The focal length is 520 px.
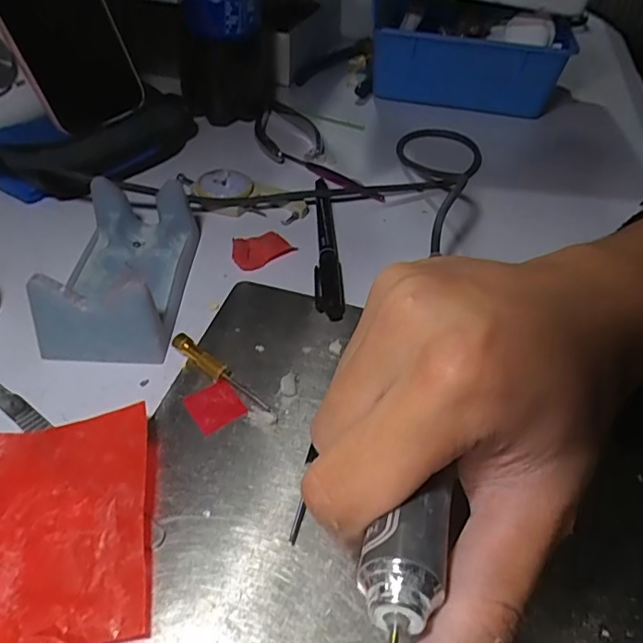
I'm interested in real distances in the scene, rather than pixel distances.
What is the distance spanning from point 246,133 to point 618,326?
35.9cm

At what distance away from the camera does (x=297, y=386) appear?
0.245m

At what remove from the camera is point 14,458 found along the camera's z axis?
0.210 m

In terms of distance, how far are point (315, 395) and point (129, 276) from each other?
128 millimetres

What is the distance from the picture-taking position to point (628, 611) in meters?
0.183

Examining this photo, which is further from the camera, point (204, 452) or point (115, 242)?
point (115, 242)

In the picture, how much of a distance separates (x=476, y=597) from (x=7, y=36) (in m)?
0.424

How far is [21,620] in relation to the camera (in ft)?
0.555

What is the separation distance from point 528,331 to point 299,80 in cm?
47.5

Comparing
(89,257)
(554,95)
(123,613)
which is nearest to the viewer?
(123,613)

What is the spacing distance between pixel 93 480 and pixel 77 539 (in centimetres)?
2.2

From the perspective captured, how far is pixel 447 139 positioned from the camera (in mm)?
460

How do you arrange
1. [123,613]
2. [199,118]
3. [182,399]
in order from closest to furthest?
1. [123,613]
2. [182,399]
3. [199,118]

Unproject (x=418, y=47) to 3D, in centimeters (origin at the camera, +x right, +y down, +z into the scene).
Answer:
(9.3, -26.4, 49.8)

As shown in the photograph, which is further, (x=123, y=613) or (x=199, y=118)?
(x=199, y=118)

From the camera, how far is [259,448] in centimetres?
22.2

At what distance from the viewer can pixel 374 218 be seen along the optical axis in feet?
1.185

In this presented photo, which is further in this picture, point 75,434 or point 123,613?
point 75,434

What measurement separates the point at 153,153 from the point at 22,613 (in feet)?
1.052

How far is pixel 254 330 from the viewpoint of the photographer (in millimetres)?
272

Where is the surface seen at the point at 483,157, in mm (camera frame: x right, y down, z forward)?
(140, -141, 445)

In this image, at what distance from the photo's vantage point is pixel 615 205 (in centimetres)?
40.1

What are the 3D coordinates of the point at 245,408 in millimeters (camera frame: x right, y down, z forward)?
(-35, 40, 236)
